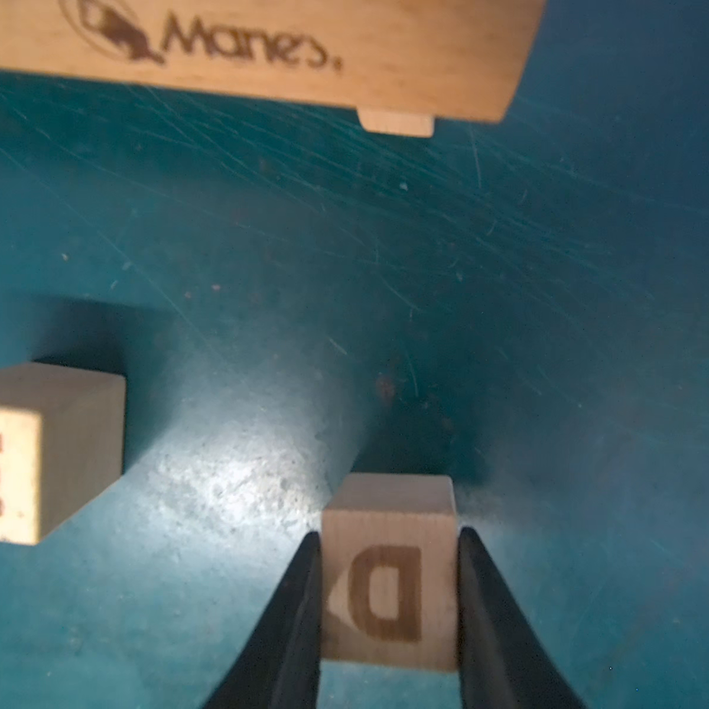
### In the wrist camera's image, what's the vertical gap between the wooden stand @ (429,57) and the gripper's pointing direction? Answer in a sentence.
You need 96 mm up.

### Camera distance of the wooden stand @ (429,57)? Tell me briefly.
Maybe 54 mm.

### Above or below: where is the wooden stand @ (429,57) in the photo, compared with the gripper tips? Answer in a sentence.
The wooden stand @ (429,57) appears above the gripper tips in the photo.

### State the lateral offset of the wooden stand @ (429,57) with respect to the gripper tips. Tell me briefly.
Maybe 2 mm to the right.

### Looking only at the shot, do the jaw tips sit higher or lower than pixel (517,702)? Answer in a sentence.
The jaw tips are higher in the shot.

